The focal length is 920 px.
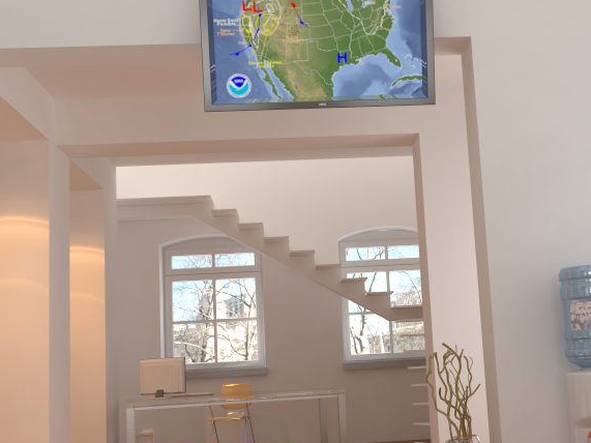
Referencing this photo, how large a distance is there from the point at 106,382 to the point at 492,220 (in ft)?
18.3

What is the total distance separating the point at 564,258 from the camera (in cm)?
544

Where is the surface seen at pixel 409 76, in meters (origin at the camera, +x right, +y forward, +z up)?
(0.69, 5.50, 0.88)

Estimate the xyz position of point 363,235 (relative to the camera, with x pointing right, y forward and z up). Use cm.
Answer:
(92, 1228, -19)

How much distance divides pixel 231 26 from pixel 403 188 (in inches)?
269

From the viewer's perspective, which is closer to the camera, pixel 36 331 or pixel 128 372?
pixel 36 331

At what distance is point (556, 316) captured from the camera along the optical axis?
539 centimetres

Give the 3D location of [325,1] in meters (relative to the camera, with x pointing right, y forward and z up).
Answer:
(0.18, 5.45, 1.31)

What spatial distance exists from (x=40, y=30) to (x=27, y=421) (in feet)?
11.0

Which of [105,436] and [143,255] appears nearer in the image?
[105,436]

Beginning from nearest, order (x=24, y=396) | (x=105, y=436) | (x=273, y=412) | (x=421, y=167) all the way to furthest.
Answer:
(x=24, y=396), (x=421, y=167), (x=105, y=436), (x=273, y=412)

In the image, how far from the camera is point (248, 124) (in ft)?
26.5

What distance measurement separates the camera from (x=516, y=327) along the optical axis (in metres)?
5.38

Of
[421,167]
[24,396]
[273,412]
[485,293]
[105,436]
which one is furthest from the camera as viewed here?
[273,412]

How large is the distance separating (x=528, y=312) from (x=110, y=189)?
20.2 feet

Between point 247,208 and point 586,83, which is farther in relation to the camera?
point 247,208

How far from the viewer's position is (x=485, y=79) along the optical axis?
221 inches

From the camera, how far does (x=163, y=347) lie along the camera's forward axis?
469 inches

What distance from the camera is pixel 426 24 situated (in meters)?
5.46

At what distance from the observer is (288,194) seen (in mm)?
12002

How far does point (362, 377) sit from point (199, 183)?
326 centimetres

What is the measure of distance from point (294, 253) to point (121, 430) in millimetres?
3145

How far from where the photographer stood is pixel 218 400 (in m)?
9.48
